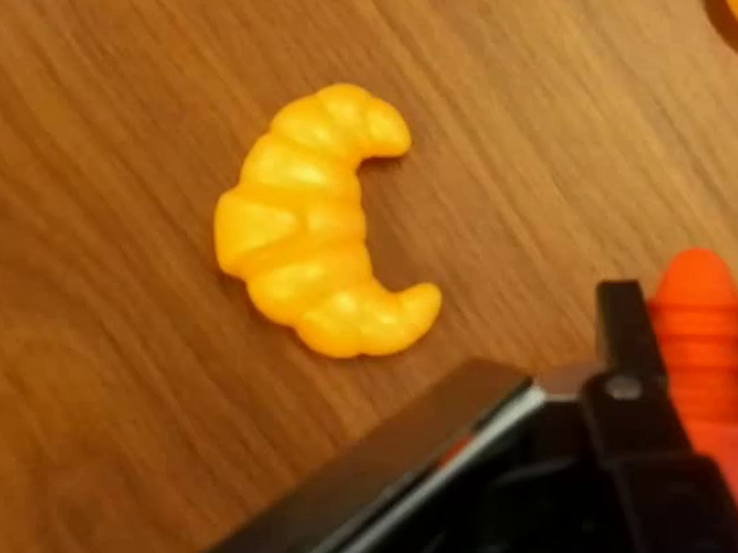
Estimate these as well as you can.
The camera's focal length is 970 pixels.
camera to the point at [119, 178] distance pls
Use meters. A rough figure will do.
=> approximately 0.26 meters
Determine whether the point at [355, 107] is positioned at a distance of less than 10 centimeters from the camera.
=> nope
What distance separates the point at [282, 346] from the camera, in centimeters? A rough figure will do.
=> approximately 25 centimeters
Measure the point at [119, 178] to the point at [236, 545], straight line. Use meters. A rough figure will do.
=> approximately 0.17 meters
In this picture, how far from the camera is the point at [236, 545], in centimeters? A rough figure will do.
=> approximately 10 centimeters
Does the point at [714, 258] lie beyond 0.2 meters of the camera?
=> nope
